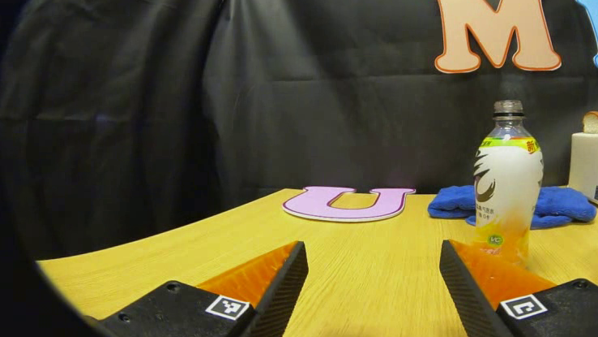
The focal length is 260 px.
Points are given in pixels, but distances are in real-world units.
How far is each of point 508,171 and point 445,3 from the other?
60.0 cm

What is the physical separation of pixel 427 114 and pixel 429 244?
39.3 cm

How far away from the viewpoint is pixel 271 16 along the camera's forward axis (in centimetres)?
70.7

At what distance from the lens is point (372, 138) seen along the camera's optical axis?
65.1cm

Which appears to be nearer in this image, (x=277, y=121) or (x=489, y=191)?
(x=489, y=191)

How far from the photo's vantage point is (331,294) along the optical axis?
0.854 feet

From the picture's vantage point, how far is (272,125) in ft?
2.514

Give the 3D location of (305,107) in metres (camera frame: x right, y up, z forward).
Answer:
(0.013, 0.192, 0.714)

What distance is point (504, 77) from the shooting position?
17.76 inches

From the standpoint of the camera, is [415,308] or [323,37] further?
[323,37]

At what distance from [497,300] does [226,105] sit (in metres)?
0.823

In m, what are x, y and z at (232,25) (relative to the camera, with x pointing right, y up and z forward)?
(-0.264, 0.513, 0.737)

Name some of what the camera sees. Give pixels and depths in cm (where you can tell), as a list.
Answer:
- wooden table (376, 321): 19.9 cm
- clear water bottle (507, 184)

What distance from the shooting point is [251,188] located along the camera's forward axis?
32.34 inches

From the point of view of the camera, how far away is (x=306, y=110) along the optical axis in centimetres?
71.4

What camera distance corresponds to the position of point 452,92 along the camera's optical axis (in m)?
0.528

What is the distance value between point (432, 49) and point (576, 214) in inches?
21.50

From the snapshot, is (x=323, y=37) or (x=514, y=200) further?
(x=323, y=37)
